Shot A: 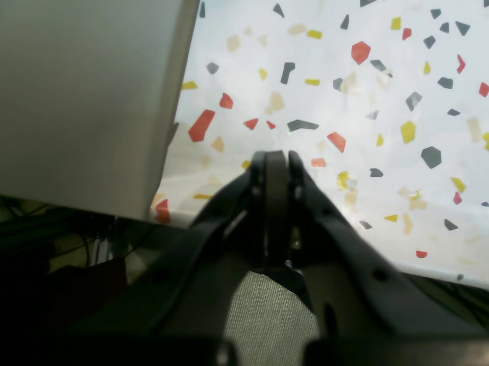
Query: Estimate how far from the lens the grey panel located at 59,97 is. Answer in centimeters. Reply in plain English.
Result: The grey panel located at 59,97 has a depth from the camera of 17.8 centimeters.
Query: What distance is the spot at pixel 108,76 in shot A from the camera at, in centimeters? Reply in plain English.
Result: Along the camera's viewing axis, the spot at pixel 108,76 in shot A is 17.7 centimeters out.
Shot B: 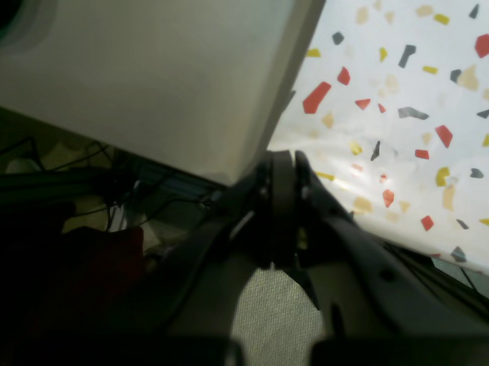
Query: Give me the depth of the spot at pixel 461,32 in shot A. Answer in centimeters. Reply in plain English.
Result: From the lens, the spot at pixel 461,32 in shot A is about 16.8 centimeters away.
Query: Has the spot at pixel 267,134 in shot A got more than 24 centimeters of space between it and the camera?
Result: No.
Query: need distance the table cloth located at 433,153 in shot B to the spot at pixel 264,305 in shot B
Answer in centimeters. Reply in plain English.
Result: Between the table cloth located at 433,153 in shot B and the spot at pixel 264,305 in shot B, the distance is 95.9 centimeters.
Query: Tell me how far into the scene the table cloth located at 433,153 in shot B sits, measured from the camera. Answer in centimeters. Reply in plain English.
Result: Along the camera's viewing axis, the table cloth located at 433,153 in shot B is 15.9 centimeters out.
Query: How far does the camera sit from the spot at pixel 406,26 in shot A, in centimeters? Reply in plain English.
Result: From where the picture was taken, the spot at pixel 406,26 in shot A is about 17.0 centimeters away.
